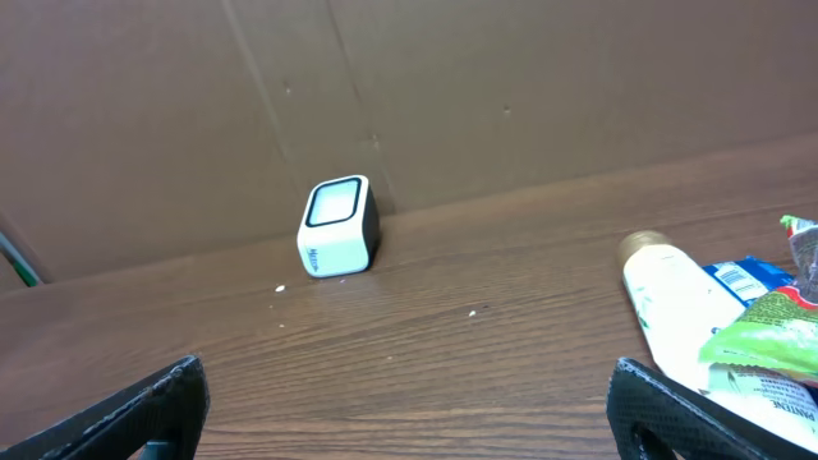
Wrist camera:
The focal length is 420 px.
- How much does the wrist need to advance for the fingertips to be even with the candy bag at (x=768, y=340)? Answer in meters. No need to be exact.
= 0.10
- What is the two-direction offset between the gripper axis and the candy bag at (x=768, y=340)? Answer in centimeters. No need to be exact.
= right 19, down 7
